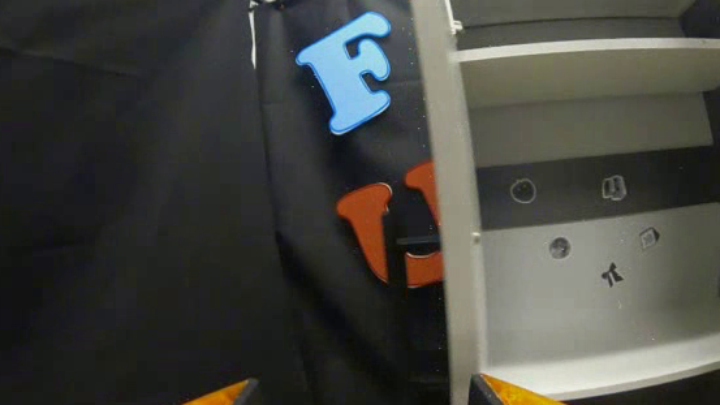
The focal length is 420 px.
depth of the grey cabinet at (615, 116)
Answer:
59.9 cm
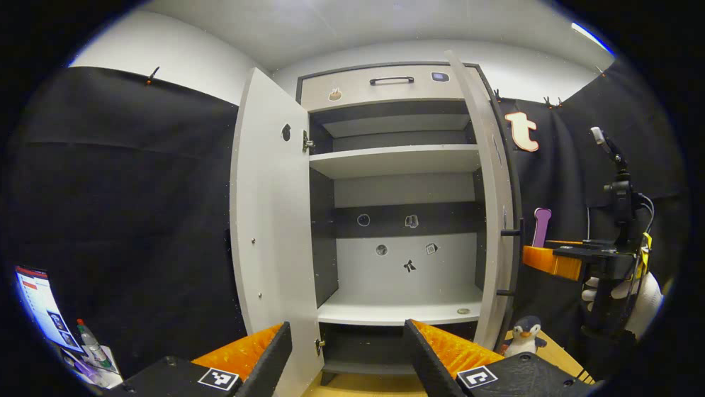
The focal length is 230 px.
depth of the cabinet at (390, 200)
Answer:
73.4 cm
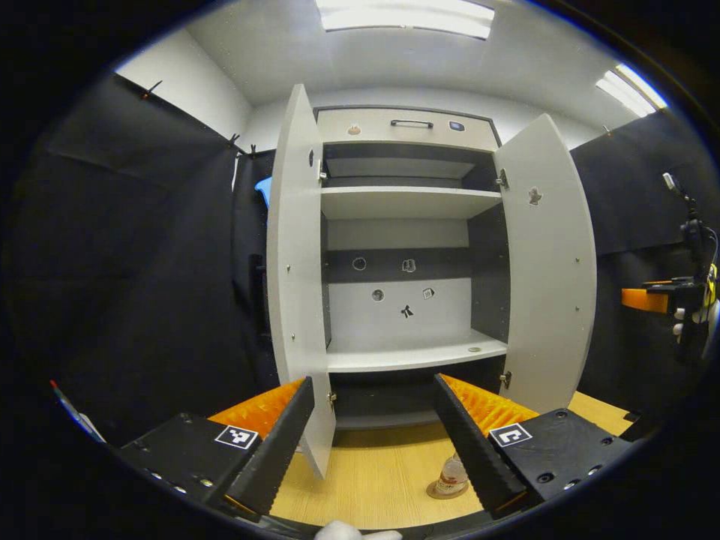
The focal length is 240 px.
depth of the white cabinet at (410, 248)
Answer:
75.9 cm
